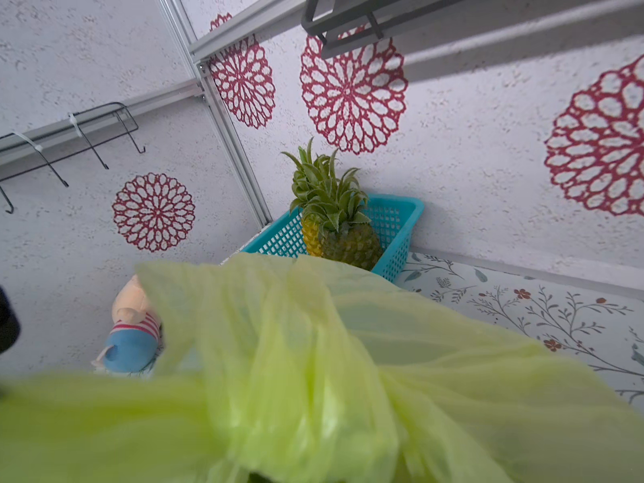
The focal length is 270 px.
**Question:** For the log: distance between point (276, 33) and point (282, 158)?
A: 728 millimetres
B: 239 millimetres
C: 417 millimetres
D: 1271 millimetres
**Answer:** B: 239 millimetres

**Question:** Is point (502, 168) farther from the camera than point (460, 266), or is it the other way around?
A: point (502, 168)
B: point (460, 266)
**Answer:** B: point (460, 266)

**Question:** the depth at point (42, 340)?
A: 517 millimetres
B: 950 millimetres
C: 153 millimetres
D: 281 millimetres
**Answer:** A: 517 millimetres

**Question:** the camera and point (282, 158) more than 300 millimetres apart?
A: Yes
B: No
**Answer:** A: Yes

